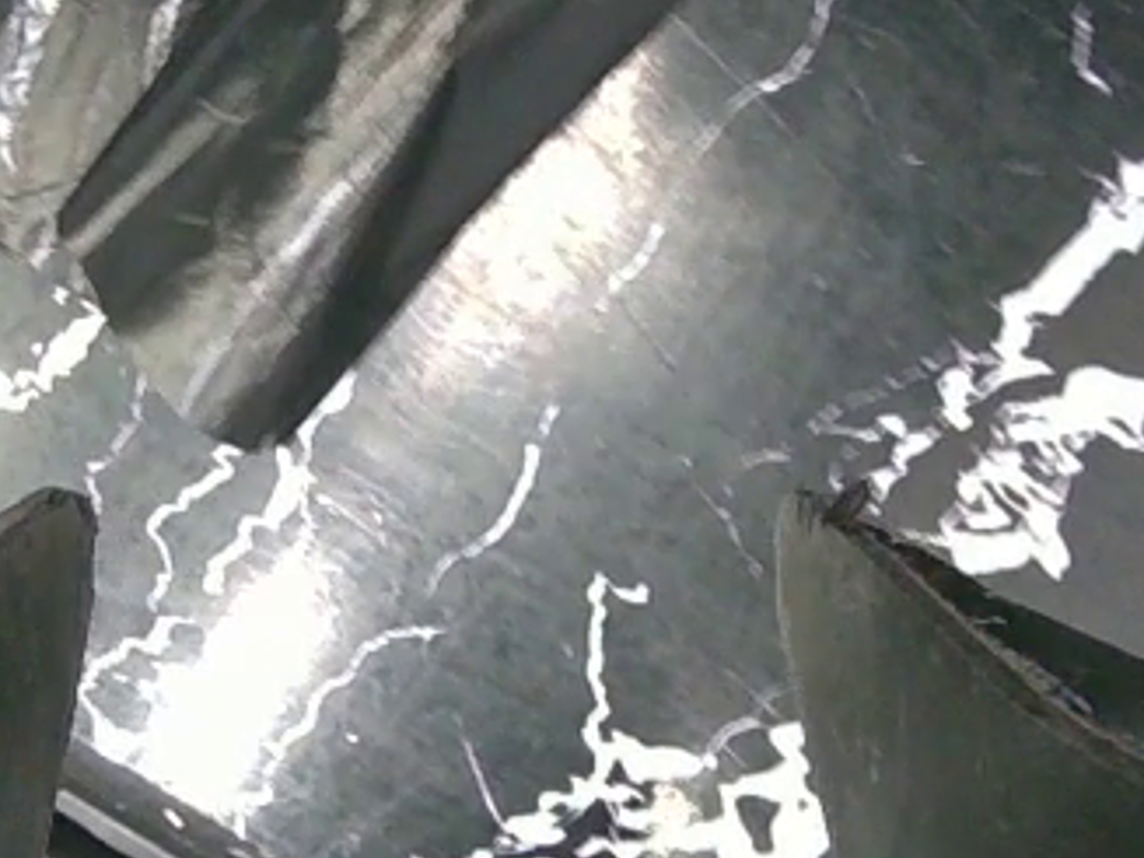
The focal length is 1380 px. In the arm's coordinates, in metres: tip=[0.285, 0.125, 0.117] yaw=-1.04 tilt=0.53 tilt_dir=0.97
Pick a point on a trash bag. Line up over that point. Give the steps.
Trash bag: at (180, 1)
Going straight down, the gripper lands at: (594, 230)
Error right in the image ≈ -0.075 m
Error up in the image ≈ 0.040 m
Image right, in the arm's axes = (cos(yaw), sin(yaw)) = (cos(-1.04), sin(-1.04)) = (0.506, -0.862)
Image up, in the arm's axes = (-sin(yaw), cos(yaw)) = (0.862, 0.506)
Move = error right * image right + error up * image up = -0.075 * (0.506, -0.862) + 0.040 * (0.862, 0.506) = (-0.003, 0.085) m
Target = tip + move = (0.285, 0.125) + (-0.003, 0.085) = (0.282, 0.210) m
Length of the move = sqrt((-0.003)^2 + 0.085^2) = 0.085 m
Lined up before the move (within 0.02 m)? 0.085 >= 0.02, so no
